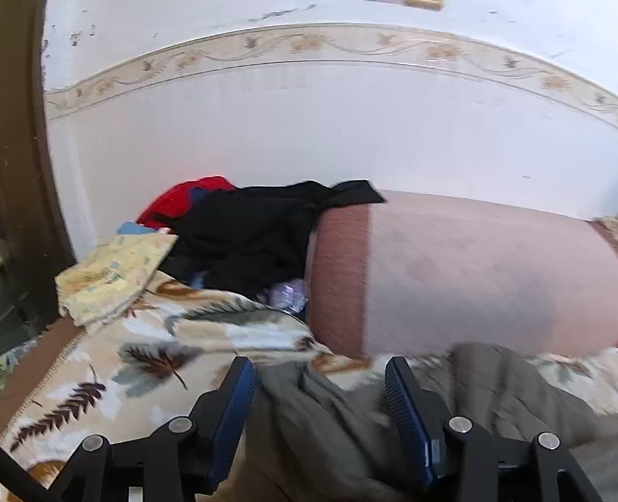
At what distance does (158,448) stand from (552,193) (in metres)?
0.891

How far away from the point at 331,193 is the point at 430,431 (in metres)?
0.611

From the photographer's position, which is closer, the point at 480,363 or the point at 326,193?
the point at 480,363

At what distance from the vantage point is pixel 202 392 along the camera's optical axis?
41.2cm

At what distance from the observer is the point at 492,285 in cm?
46.3

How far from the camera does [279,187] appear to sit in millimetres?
736

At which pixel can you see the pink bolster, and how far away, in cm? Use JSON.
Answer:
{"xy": [474, 273], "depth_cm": 47.4}

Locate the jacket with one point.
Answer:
(321, 456)

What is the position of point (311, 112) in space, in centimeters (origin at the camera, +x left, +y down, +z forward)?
(-0.3, -31.2, 65.9)

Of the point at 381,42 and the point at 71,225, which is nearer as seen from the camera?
the point at 381,42

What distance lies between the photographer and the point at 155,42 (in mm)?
614

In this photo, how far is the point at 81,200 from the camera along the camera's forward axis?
844 mm

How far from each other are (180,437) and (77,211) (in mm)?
1098

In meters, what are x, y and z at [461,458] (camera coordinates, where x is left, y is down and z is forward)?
(-0.036, 0.047, 0.054)

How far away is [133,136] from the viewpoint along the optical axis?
2.417 feet

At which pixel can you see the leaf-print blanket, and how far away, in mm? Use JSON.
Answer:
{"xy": [144, 390], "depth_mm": 408}

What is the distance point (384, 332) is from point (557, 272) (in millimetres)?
363

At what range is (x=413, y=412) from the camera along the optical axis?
0.074m

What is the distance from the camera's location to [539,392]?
0.245 meters

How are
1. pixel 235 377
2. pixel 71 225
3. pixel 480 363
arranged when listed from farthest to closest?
pixel 71 225 → pixel 480 363 → pixel 235 377
